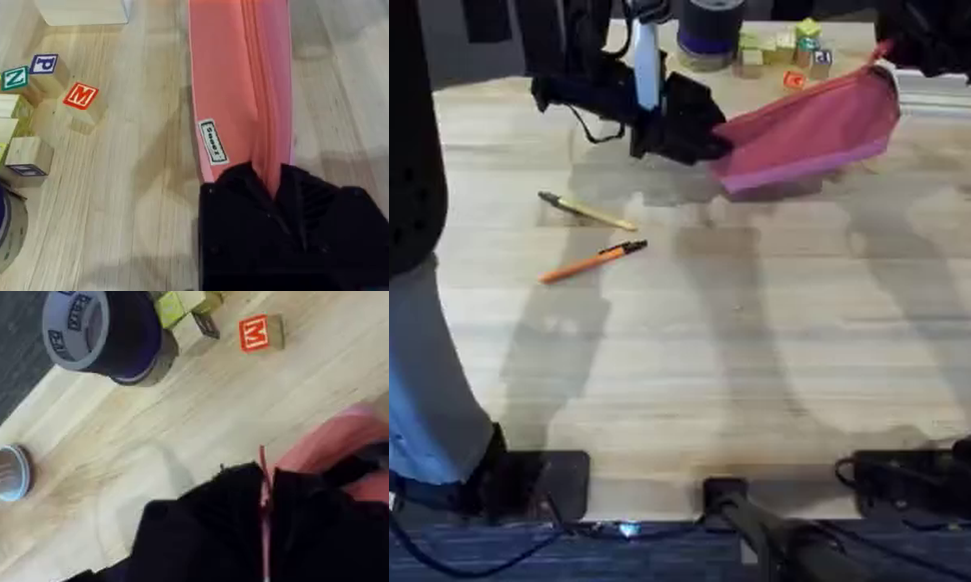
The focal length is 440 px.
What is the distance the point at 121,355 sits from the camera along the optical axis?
44.1 centimetres

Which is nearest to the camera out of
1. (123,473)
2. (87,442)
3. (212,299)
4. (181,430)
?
(212,299)

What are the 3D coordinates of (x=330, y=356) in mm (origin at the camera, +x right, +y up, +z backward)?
(123, 73, -384)

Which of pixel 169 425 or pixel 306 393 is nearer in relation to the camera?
pixel 306 393

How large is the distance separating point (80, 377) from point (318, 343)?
322 millimetres

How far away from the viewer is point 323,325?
0.39 metres

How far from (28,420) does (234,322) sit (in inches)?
14.04

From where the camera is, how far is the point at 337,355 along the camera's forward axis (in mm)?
380

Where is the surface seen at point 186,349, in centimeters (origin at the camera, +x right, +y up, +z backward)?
(-0.7, 8.8, -44.7)

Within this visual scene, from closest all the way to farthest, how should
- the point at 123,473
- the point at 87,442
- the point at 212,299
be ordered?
1. the point at 212,299
2. the point at 123,473
3. the point at 87,442

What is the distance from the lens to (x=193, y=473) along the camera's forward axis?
1.587ft

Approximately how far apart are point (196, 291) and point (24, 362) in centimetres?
201.0

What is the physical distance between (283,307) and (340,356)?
76 mm

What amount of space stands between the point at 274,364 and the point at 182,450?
14.5 centimetres

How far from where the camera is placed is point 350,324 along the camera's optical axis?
372 millimetres

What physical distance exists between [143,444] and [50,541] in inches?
8.74

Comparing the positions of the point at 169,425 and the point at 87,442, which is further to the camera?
the point at 87,442

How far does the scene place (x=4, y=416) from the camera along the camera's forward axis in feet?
7.84

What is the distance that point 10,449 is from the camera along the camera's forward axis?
2.149ft

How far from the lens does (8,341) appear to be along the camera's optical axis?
7.590 ft

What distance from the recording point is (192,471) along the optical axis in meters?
0.48

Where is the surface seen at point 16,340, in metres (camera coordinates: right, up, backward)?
(-0.852, 0.468, -2.284)
